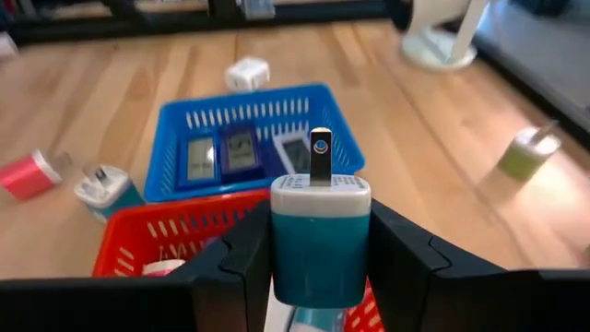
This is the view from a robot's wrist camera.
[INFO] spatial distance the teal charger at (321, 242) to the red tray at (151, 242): 16.2 cm
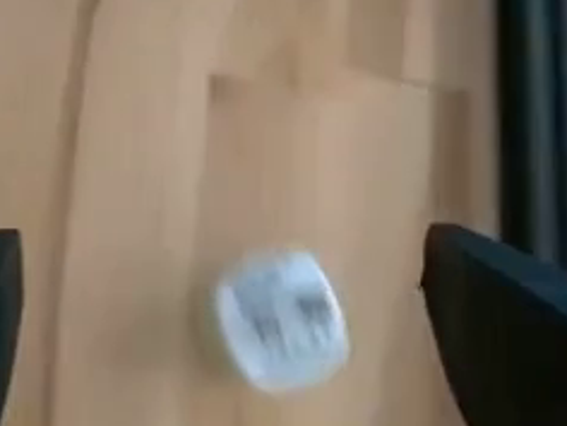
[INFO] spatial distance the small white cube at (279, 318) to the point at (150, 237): 5.1 cm
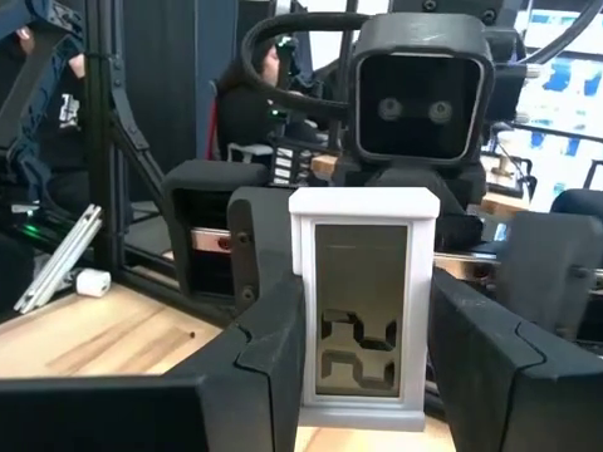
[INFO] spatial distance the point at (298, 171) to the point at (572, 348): 163.4 cm
